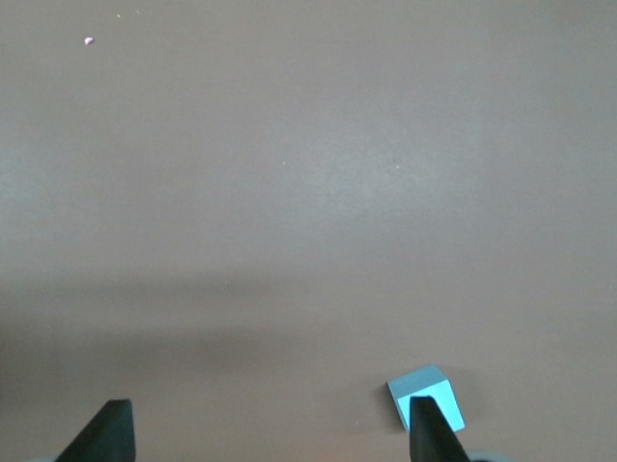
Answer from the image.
**What is the distance between the camera and the spot at (x=120, y=98)?
(A) 1037 millimeters (B) 551 millimeters**
B

**Please determine how far apart the spot at (x=447, y=33) and the spot at (x=188, y=374) are.
(A) 264 millimeters (B) 516 millimeters**
B

**Could you estimate how far the spot at (x=448, y=139) is from the camera?
(A) 1140 millimeters (B) 140 millimeters (C) 281 millimeters (D) 566 millimeters**
D

**What's the z-distance of the spot at (x=425, y=266) from the camera?
(A) 67 millimeters (B) 279 millimeters (C) 570 millimeters (D) 137 millimeters**
C

**Estimate the distance from the camera to the spot at (x=188, y=374).
(A) 563 millimeters (B) 361 millimeters (C) 878 millimeters (D) 231 millimeters**
A

**Can you tell how far the spot at (x=113, y=396) is from the camera?
(A) 1176 millimeters (B) 560 millimeters (C) 812 millimeters**
B

